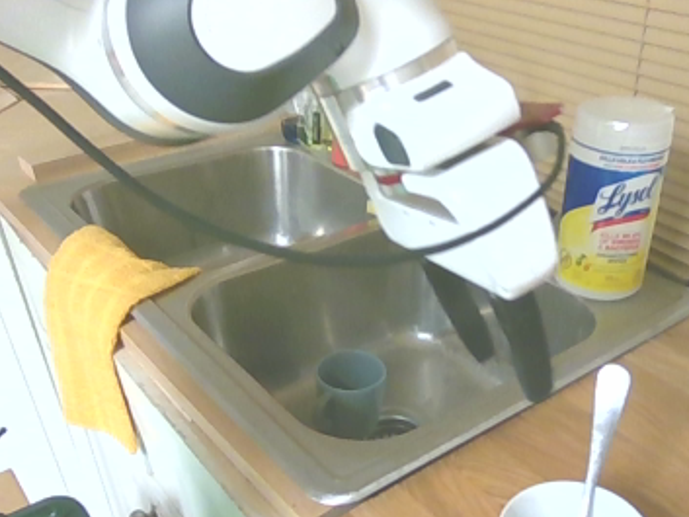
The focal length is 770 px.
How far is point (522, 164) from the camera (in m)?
0.387
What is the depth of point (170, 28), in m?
0.329
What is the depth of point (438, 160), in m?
0.390
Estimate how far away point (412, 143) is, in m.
0.375
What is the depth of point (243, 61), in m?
0.339
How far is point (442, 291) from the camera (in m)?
0.541
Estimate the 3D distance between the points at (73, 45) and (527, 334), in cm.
29.8
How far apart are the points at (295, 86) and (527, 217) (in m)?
0.131
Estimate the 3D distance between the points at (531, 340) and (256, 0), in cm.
24.1
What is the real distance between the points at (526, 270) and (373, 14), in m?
0.151
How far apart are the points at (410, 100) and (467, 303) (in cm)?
18.4
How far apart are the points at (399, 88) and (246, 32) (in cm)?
9.5
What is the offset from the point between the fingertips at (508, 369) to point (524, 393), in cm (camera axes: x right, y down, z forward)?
0.4, 1.5, -4.5
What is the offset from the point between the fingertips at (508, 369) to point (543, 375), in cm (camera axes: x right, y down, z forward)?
1.6, 0.4, -4.7
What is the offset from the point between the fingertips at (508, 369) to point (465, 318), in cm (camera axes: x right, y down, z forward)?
-2.8, -3.7, 2.2
